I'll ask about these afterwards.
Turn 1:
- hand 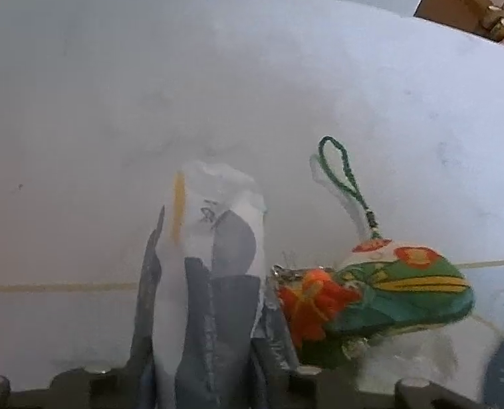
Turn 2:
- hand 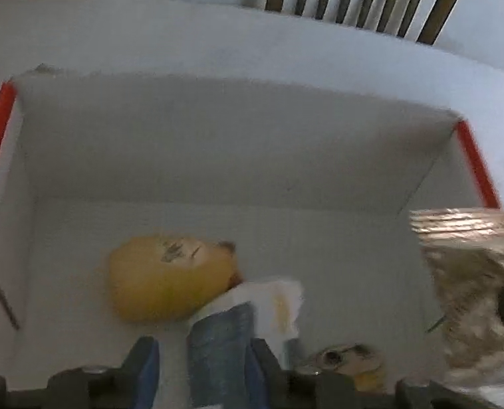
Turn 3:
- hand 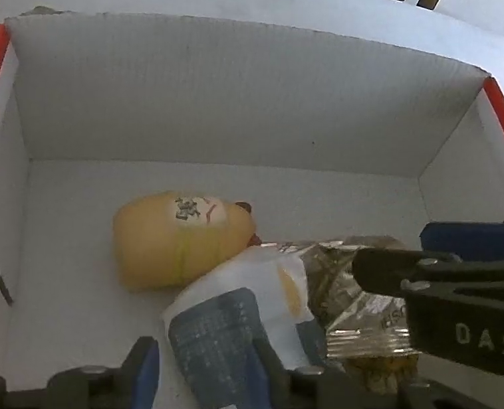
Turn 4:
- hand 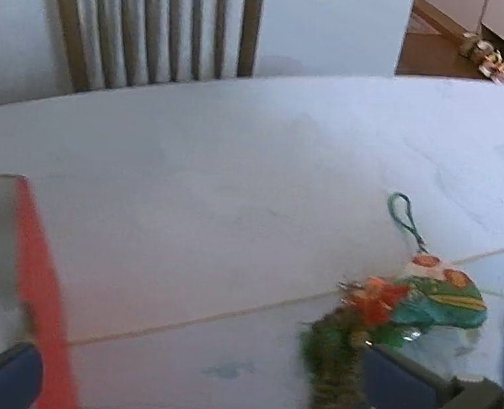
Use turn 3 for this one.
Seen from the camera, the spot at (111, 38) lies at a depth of 23.3 cm.
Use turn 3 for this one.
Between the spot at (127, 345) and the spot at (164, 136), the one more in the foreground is the spot at (127, 345).
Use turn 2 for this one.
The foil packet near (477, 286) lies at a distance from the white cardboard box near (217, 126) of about 18.4 cm.
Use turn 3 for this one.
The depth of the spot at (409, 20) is 49.9 cm.
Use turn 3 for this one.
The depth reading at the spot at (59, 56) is 23.5 cm.
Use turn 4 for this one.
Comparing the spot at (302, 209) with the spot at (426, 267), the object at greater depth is the spot at (302, 209).
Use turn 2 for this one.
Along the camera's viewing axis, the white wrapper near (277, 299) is 24.1 cm out.
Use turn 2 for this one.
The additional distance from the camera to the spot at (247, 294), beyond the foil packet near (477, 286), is 8.2 cm.
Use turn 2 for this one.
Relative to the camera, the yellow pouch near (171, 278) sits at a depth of 26.2 cm.
